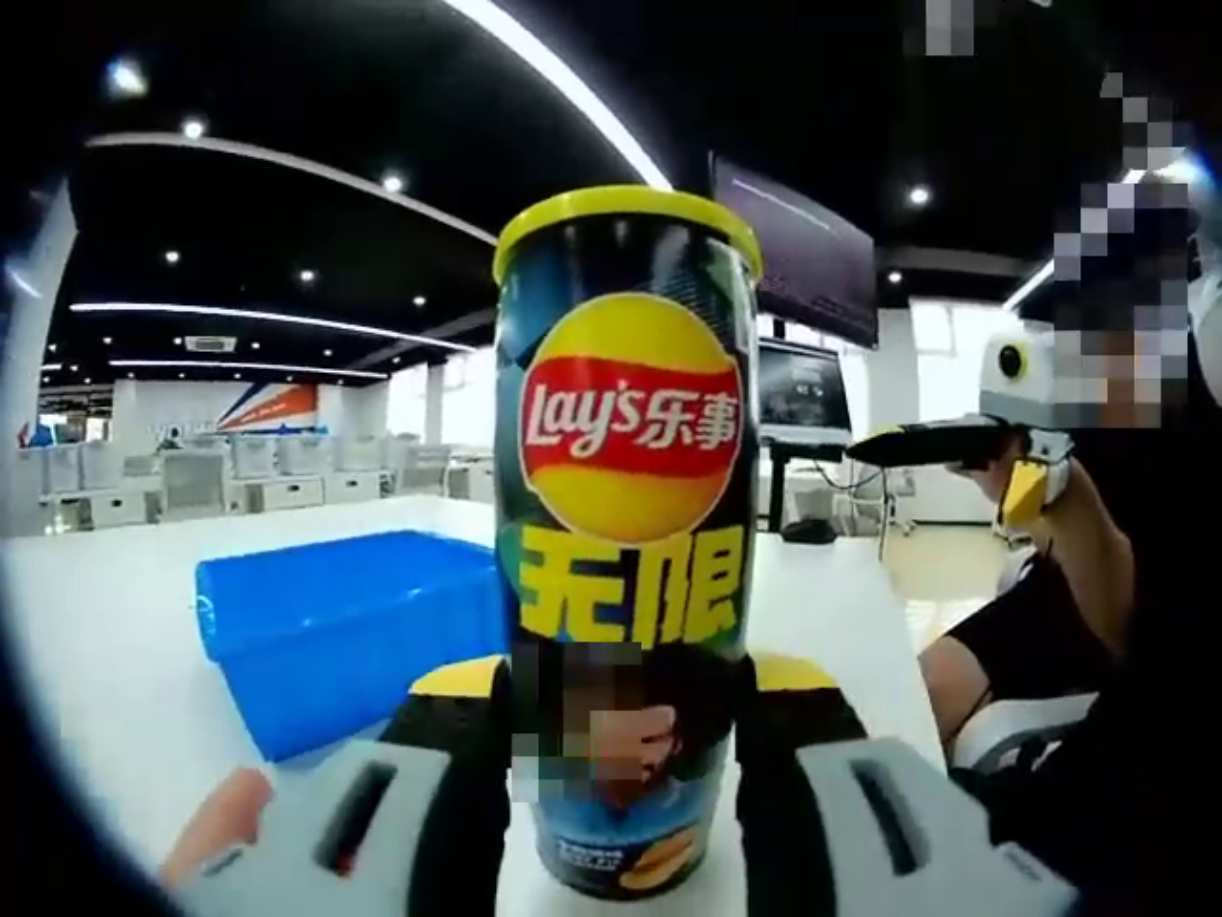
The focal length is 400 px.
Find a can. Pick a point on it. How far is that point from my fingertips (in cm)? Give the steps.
Where the fingertips would meet: pixel (615, 620), depth ≈ 12.4 cm
Can: pixel (625, 323), depth ≈ 6.2 cm
Ahead = object depth − fingertip depth = 6.2 − 12.4 = -6.2 cm
Right of the fingertips ≈ 0.3 cm
Down from the fingertips ≈ -7.3 cm
Straight-line distance = √(ahead² + right² + down²) = √((-6.2)² + 0.3² + (-7.3)²) = 9.6 cm
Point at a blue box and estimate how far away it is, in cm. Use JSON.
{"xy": [319, 635], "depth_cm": 13.4}
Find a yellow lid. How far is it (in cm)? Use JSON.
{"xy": [617, 199], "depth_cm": 6.2}
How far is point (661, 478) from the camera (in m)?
0.06
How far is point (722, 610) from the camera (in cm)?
6.9
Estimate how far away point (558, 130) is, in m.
1.91
